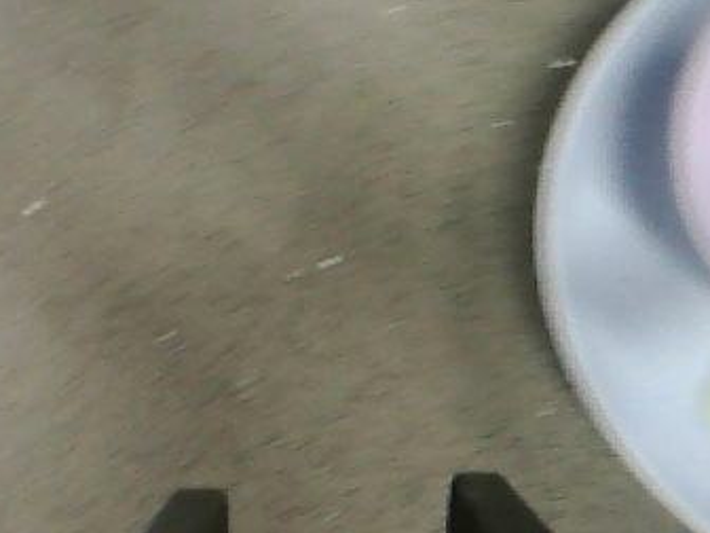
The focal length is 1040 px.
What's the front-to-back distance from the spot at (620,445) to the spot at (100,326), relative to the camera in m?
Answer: 0.086 meters.
